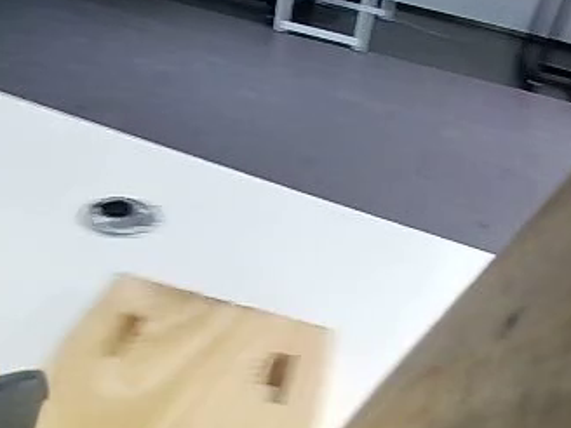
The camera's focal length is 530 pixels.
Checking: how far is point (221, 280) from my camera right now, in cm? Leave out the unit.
32.0
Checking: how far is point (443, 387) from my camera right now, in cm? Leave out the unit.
7.2
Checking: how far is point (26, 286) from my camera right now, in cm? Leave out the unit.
29.7
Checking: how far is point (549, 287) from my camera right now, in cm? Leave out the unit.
6.9
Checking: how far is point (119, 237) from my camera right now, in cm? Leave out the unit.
34.4
